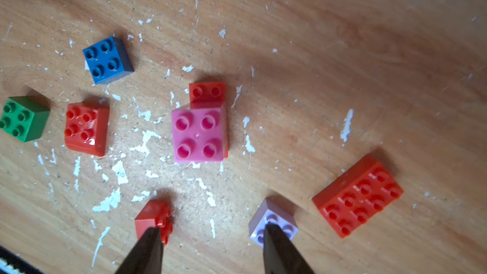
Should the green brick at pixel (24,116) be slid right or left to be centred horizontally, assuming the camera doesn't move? Right.
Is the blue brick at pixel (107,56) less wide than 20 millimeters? No.
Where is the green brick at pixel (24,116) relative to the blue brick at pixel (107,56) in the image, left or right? Left.
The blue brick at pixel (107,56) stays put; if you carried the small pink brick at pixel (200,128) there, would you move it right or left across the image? Left.
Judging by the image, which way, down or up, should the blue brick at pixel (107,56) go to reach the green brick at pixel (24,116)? Down.
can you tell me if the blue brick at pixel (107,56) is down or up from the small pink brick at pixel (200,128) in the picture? Up.
